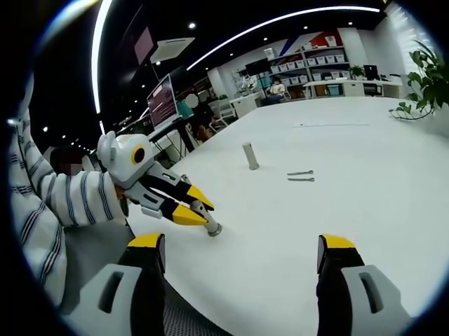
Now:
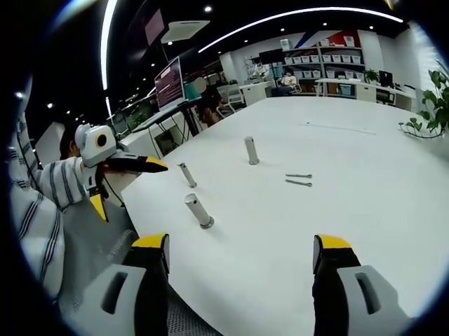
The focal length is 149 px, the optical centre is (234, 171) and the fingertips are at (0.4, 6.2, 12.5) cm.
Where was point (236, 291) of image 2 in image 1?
[240, 295]
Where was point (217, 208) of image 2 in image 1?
[223, 214]
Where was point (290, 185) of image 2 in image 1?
[292, 184]
